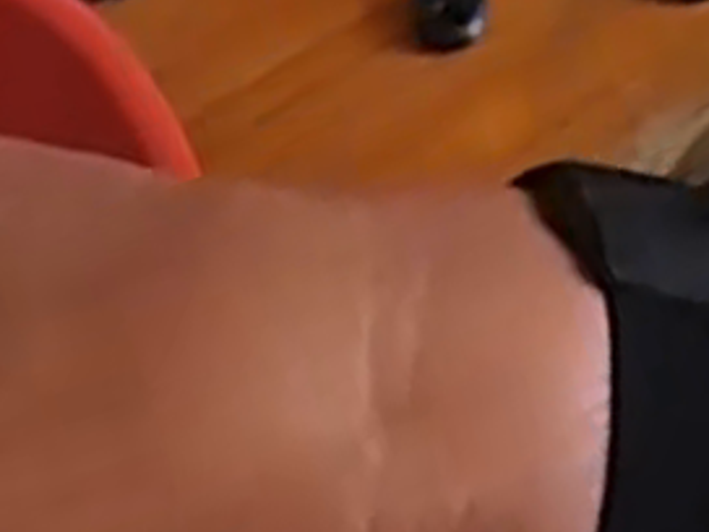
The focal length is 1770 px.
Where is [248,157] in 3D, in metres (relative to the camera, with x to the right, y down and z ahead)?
(-0.021, -0.022, 0.353)

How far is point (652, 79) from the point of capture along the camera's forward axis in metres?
0.365

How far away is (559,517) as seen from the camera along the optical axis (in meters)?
0.224

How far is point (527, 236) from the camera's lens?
236 mm

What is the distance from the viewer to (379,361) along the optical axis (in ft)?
0.731

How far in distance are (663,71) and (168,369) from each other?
0.590 ft

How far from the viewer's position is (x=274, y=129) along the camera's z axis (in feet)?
1.179

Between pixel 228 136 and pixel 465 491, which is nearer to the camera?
pixel 465 491

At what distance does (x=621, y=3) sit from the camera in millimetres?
375

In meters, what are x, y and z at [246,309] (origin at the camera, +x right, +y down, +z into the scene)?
(-0.014, 0.005, 0.224)

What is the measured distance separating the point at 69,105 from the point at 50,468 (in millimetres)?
134

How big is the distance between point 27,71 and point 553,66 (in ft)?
0.357

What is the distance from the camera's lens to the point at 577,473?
0.224 meters

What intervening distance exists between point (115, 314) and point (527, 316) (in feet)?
0.173

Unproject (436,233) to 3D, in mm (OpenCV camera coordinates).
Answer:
(11, -4, 236)

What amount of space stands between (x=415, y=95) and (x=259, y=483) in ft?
0.530

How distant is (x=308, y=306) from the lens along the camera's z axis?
225mm

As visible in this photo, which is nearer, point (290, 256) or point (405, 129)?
point (290, 256)

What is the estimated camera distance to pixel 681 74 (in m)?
0.365

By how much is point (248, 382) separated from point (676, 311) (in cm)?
5.7

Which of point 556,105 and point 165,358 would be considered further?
point 556,105
